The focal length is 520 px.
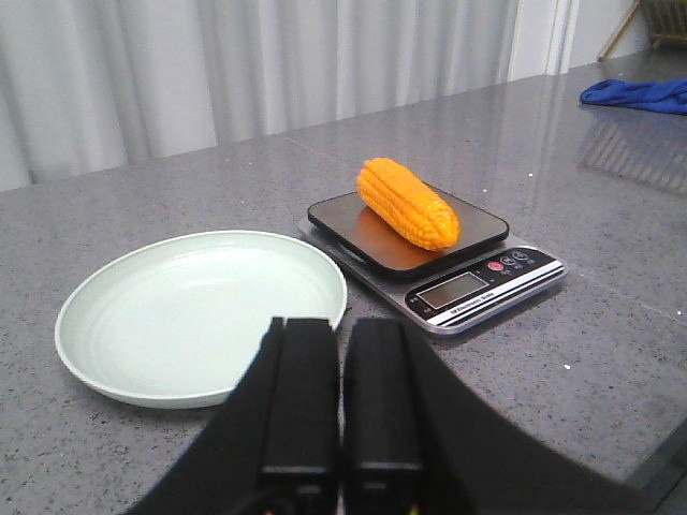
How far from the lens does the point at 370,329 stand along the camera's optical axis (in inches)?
4.31

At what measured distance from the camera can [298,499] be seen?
73 millimetres

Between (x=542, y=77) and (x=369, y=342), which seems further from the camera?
(x=542, y=77)

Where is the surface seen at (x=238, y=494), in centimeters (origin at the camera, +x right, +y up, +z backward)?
(-1.3, -3.2, -6.5)

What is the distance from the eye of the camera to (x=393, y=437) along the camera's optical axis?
3.20 inches

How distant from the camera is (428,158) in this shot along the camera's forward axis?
693 mm

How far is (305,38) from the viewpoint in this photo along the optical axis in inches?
30.11

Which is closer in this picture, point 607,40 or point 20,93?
point 20,93

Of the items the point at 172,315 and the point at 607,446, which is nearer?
the point at 607,446

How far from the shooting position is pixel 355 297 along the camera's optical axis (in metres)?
0.419

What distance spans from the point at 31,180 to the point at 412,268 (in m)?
0.506

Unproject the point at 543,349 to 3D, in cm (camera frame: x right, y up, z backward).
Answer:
(13.5, -7.8, -35.8)

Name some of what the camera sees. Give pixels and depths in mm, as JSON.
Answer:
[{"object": "pale green plate", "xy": [129, 312], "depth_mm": 399}, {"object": "silver kitchen scale", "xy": [461, 289], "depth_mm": 398}, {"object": "blue cloth", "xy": [640, 94], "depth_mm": 930}, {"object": "orange-yellow corn", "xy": [406, 202], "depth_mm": 432}]

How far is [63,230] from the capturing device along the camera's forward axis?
53.7 cm

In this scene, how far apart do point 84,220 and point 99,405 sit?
0.287 metres

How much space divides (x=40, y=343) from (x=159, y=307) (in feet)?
0.271

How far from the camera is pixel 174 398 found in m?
0.291

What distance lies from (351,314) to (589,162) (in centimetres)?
42.7
